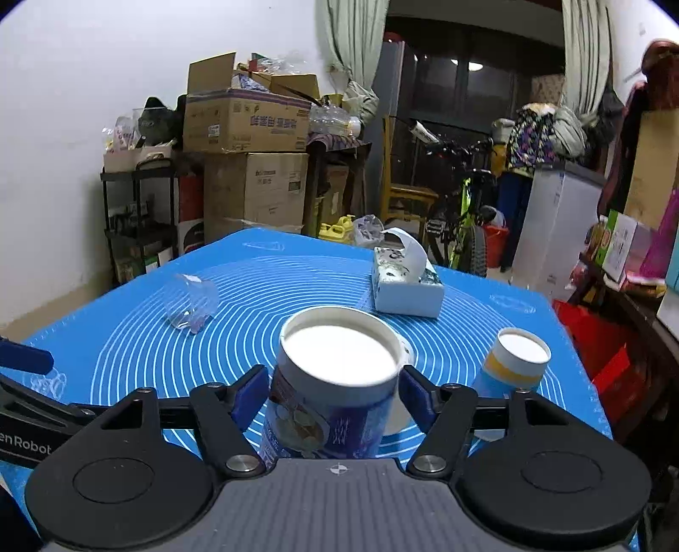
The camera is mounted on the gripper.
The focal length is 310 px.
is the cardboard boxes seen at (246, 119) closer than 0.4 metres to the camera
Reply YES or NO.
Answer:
NO
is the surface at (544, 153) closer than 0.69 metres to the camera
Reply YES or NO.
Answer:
NO
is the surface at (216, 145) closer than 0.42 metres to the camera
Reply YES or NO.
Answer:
NO
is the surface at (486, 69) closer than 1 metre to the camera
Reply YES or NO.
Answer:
NO
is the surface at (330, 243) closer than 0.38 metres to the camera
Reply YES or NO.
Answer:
NO
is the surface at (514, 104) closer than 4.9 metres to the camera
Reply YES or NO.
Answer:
YES
